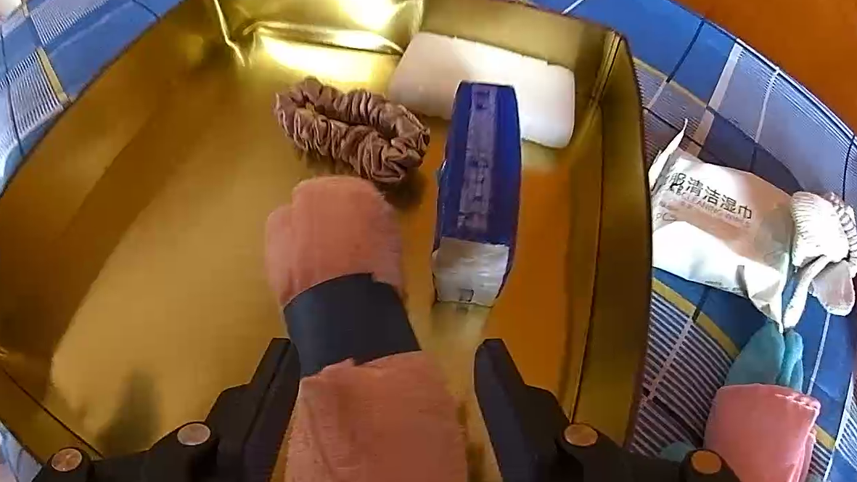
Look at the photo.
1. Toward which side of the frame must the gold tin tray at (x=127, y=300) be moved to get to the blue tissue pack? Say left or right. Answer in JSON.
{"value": "right"}
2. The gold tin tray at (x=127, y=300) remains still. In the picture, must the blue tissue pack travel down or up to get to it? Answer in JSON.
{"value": "down"}
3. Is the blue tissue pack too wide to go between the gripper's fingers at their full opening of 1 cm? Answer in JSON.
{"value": true}
